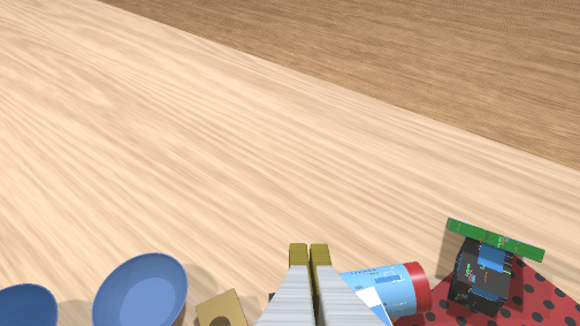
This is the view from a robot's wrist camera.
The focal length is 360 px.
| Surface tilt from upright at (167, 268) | 44 deg |
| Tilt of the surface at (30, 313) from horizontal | 46 deg |
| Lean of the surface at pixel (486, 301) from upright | 0 deg |
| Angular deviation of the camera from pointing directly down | 43 deg |
